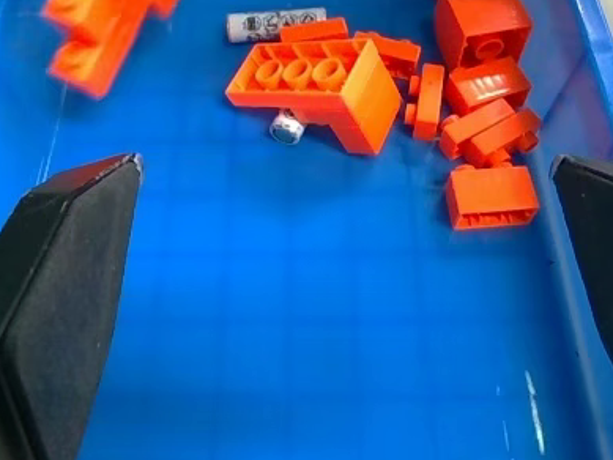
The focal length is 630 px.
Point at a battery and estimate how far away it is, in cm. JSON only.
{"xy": [274, 22], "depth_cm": 28.7}
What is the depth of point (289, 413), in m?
0.21
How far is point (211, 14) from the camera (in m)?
0.30
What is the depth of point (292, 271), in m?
0.24
